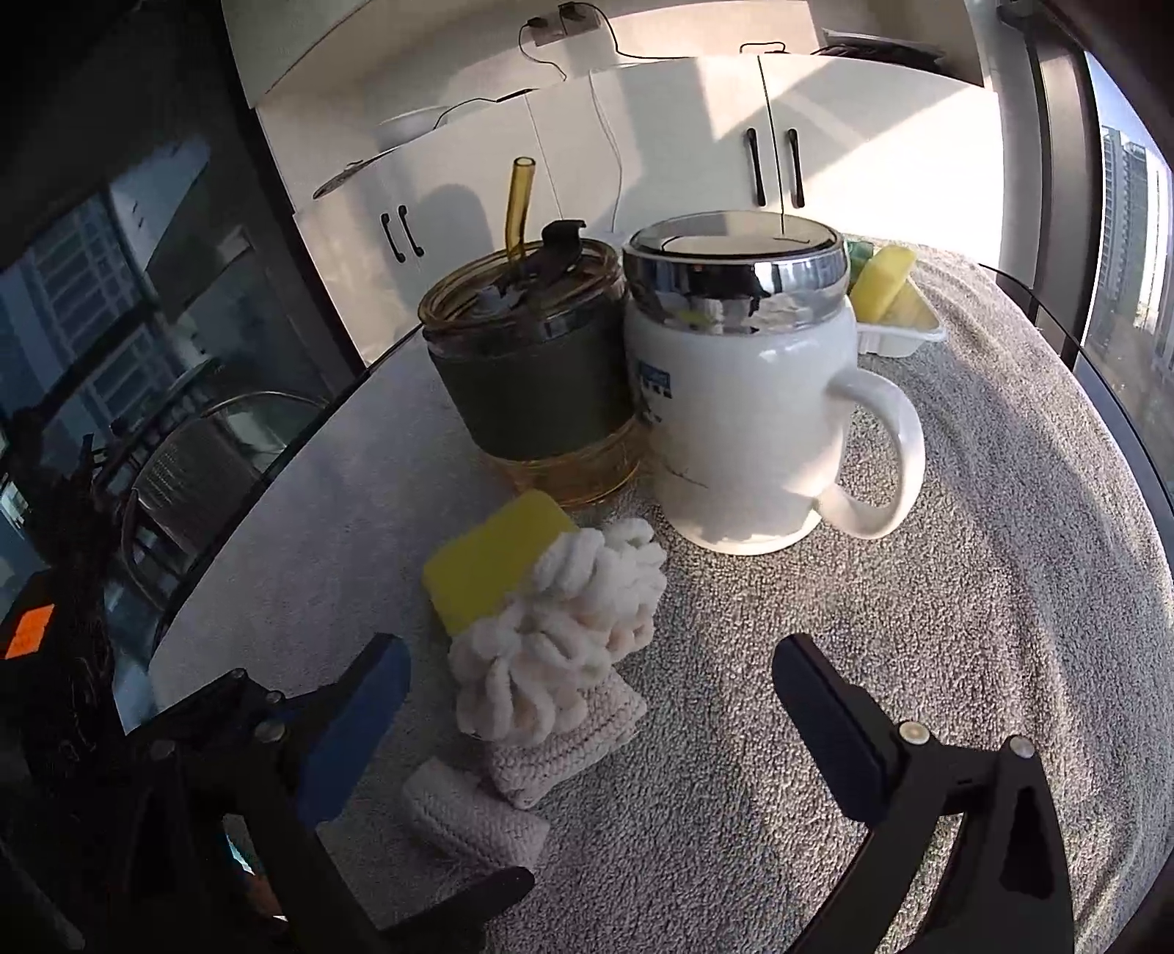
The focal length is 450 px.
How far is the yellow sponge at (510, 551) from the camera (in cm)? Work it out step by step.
Real size ≈ 6.5 cm
Edge pixels: (433, 603), (566, 514)
Size in pixels = √((566 − 433)² + (603 − 514)²) = 160 px
Distance = focal length × real size ÷ size in pixels = 450 × 6.5 ÷ 160 = 18.3 cm
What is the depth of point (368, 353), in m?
1.148
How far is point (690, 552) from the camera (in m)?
0.187
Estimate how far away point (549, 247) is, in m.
0.178
